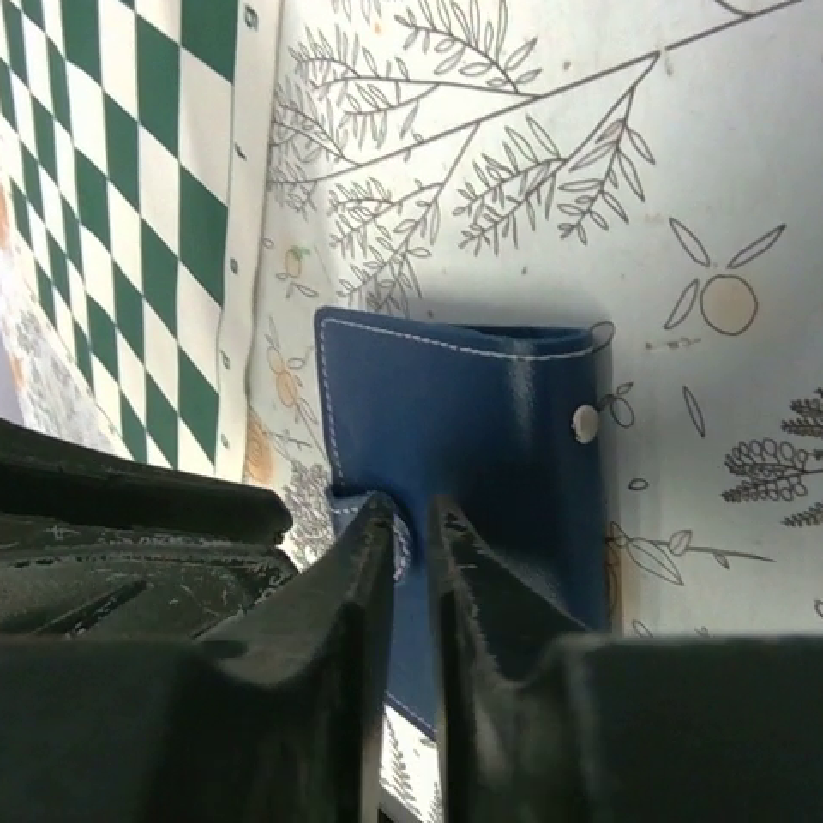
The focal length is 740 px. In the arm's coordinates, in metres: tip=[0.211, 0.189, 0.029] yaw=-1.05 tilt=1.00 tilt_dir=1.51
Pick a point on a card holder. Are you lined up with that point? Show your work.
Card holder: at (458, 415)
Going straight down, the gripper lands at: (499, 477)
Offset right in the image ≈ 0.002 m
Offset up in the image ≈ 0.019 m
Image right, in the arm's axes = (cos(yaw), sin(yaw)) = (cos(-1.05), sin(-1.05)) = (0.498, -0.867)
Image up, in the arm's axes = (-sin(yaw), cos(yaw)) = (0.867, 0.498)
Move = offset right × image right + offset up × image up = 0.002 × (0.498, -0.867) + 0.019 × (0.867, 0.498) = (0.017, 0.008) m
Goal = tip + move = (0.211, 0.189) + (0.017, 0.008) = (0.228, 0.197) m
Length of the move = √(0.017² + 0.008²) = 0.019 m
Lined up (within 0.02 m)? 0.019 < 0.02, so yes
